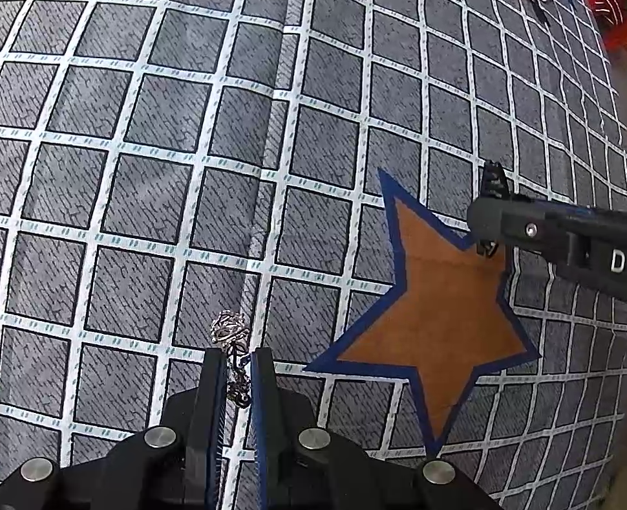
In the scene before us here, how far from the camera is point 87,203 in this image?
0.152 m

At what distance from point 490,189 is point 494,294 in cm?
7.9

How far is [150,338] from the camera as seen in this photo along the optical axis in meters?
0.158

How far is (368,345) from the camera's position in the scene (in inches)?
7.58

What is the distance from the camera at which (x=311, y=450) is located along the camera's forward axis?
0.248 ft

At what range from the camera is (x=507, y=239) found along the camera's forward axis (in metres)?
0.156

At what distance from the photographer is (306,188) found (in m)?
0.188

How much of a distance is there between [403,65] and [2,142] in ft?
0.727

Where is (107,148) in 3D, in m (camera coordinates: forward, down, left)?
(0.156, -0.048, 0.090)

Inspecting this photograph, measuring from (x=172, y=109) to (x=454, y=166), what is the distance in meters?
0.159

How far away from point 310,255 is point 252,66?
9.8cm

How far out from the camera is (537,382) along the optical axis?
235mm

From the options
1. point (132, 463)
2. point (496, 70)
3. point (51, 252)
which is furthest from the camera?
point (496, 70)

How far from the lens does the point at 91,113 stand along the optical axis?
156 millimetres

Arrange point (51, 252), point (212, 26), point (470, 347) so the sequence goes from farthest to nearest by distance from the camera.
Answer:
1. point (470, 347)
2. point (212, 26)
3. point (51, 252)

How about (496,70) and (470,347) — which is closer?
(470,347)

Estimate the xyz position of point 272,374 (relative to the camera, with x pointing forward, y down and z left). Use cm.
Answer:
(10.4, 3.2, 1.0)

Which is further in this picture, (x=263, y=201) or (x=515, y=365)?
(x=515, y=365)

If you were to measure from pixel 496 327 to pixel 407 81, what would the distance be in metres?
0.154

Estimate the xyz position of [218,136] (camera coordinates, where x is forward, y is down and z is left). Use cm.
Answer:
(17.3, -5.4, 4.2)

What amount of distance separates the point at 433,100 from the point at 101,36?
19.0 cm

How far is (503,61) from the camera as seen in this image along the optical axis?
255 mm
